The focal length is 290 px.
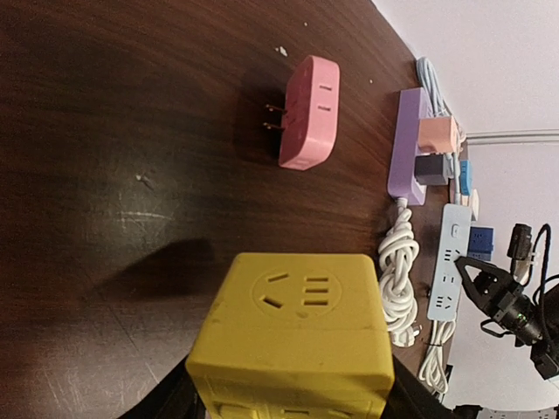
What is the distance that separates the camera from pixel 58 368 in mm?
99

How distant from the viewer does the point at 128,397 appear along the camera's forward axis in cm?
12.4

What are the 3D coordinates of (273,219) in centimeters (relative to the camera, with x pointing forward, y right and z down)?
(19.8, -0.9, 0.1)

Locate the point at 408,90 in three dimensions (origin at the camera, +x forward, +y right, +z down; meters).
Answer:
(0.349, 0.164, -0.173)

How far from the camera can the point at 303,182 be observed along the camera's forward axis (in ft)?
0.71

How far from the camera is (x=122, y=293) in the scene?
0.13 meters

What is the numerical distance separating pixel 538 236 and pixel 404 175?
262 millimetres

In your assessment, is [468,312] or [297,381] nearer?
[297,381]

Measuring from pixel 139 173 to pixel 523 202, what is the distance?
0.91m

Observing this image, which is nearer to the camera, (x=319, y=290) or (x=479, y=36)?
(x=319, y=290)

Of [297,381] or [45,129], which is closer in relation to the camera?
[297,381]

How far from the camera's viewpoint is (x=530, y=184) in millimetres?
639

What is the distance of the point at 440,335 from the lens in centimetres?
50.2

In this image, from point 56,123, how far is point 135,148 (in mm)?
43

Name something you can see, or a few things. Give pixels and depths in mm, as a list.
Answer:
- yellow cube plug (292, 326): 81 mm
- strip (448, 265): 383 mm
- pink plug (305, 112): 152 mm

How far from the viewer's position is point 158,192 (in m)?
0.14

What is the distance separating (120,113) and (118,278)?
0.08 metres

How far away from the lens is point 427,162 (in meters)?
0.29
